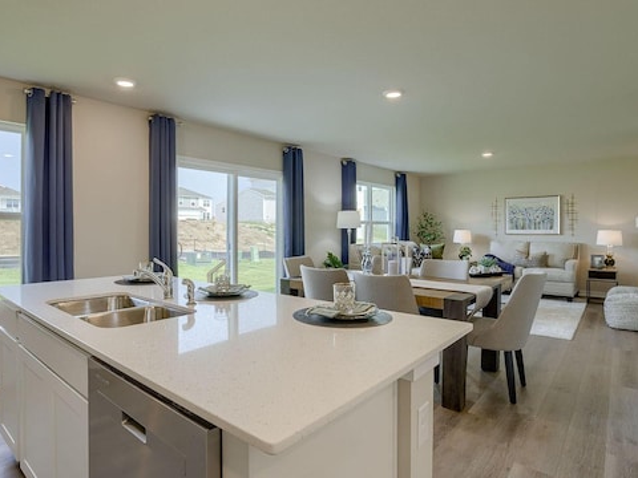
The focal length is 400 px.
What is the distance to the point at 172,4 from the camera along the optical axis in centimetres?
204

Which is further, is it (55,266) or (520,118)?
(520,118)

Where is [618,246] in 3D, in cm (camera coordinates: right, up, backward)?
(501, -12, -704)

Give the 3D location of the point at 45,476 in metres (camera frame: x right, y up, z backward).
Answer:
(-1.10, -0.96, -1.53)

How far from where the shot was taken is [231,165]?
4.80 m

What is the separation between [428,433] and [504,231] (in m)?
7.70

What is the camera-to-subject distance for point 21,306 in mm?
1772

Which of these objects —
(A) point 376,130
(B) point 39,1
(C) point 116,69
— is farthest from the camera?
(A) point 376,130

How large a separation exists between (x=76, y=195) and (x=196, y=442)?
3.30 m

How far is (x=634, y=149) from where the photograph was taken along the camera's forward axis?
20.4ft

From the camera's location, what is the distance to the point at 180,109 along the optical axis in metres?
3.85

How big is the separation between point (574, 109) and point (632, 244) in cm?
428

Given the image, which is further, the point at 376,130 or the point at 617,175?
the point at 617,175

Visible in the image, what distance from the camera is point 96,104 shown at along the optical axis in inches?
139

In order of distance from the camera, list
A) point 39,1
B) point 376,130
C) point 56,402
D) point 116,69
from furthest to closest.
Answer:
point 376,130, point 116,69, point 39,1, point 56,402

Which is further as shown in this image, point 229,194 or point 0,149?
point 229,194

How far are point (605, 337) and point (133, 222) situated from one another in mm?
5247

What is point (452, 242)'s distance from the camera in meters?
8.81

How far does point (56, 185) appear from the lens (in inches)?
124

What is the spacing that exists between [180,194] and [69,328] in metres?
3.14

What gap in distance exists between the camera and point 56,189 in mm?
3142

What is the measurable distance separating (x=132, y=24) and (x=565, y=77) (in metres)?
3.13

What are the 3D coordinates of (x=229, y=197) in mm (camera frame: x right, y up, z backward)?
(-1123, 520, -4863)
